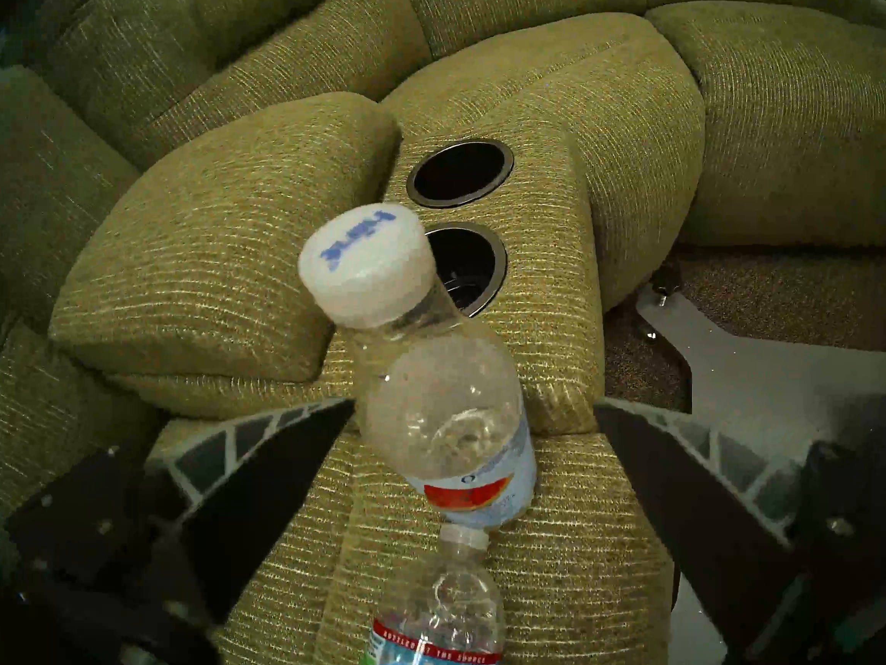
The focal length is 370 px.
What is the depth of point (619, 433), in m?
0.10
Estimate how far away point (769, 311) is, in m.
0.72
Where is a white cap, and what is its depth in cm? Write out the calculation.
Position in the image: (369, 263)
Endpoints: (315, 298), (424, 233)
Apparent size = sqrt((424 - 315)^2 + (298 - 233)^2) = 127 px
Physical size ≈ 3.2 cm
Depth = focal length * physical size / apparent size = 370 * 3.2 / 127 = 9.3 cm
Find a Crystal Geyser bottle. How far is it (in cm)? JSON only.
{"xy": [436, 629], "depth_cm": 15.1}
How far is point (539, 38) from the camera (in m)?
0.70
